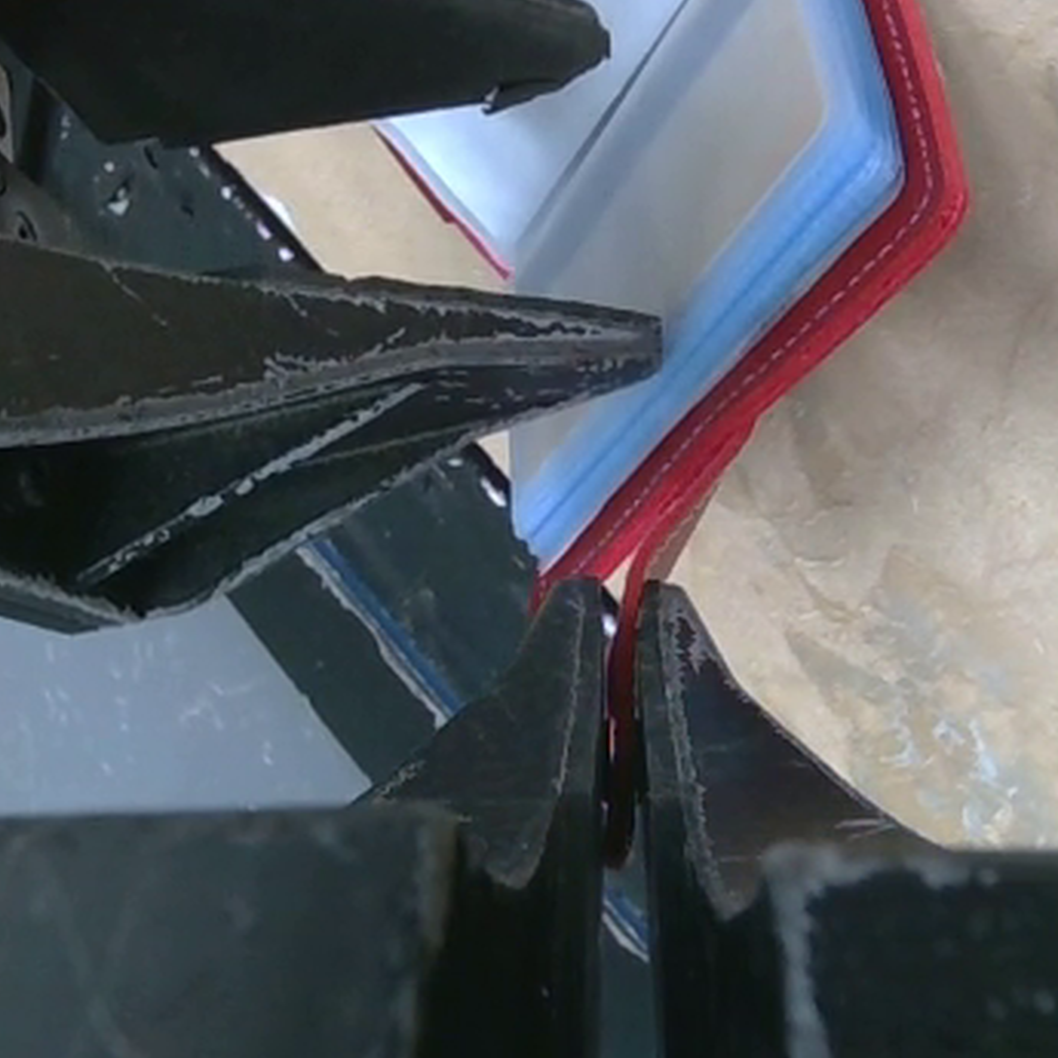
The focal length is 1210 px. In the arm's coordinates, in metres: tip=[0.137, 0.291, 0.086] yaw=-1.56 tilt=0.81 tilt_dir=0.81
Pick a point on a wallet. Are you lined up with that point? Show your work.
Wallet: pixel (752, 176)
Spot straight below the gripper: (898, 446)
Gap right in the picture ≈ -0.001 m
Gap up in the picture ≈ 0.049 m
Picture right, in the arm's axes = (cos(yaw), sin(yaw)) = (cos(-1.56), sin(-1.56)) = (0.011, -1.000)
Picture up, in the arm's axes = (-sin(yaw), cos(yaw)) = (1.000, 0.011)
Move = gap right × picture right + gap up × picture up = -0.001 × (0.011, -1.000) + 0.049 × (1.000, 0.011) = (0.049, 0.002) m
New position = tip + move = (0.137, 0.291) + (0.049, 0.002) = (0.186, 0.293) m
Length of the move = √(0.049² + 0.002²) = 0.049 m
Lined up (within 0.02 m)? 0.049 ≥ 0.02, so no
